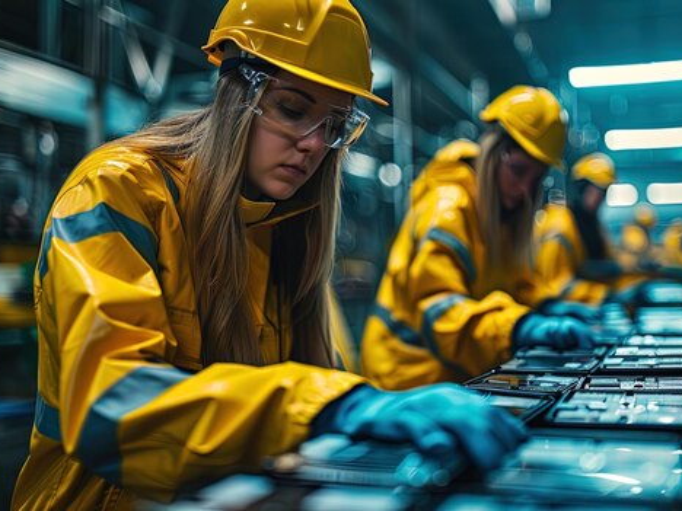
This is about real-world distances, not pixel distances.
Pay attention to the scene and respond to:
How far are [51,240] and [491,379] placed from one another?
81 cm

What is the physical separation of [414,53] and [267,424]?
13.7 feet

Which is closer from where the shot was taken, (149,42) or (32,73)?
(32,73)

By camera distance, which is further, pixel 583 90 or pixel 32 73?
pixel 583 90

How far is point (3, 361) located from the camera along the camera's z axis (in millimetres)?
3697

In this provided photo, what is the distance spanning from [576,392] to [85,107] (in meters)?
2.18

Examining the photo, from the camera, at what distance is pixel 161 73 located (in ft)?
12.0

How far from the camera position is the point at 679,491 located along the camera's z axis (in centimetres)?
66

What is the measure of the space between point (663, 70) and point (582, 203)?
1.38 meters

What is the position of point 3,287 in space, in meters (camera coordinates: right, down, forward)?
(-1.69, 0.16, 3.70)

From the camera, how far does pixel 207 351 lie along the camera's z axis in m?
1.23

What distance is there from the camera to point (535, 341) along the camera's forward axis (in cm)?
190

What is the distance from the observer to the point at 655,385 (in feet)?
3.97

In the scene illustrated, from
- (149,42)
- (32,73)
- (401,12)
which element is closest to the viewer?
(32,73)

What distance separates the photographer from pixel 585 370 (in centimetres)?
143

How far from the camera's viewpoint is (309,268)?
1447 mm

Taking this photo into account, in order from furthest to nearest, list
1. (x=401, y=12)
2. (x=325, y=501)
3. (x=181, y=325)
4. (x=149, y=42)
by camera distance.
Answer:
1. (x=401, y=12)
2. (x=149, y=42)
3. (x=181, y=325)
4. (x=325, y=501)

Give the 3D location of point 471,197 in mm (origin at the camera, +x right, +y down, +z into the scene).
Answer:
(443, -198, 2458)

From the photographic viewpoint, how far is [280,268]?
57.4 inches

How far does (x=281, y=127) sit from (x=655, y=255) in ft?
39.2

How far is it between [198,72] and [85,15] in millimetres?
2122

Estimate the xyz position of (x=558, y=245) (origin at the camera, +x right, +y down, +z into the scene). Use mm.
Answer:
(1305, -61, 4316)

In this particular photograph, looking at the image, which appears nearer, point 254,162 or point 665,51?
point 254,162
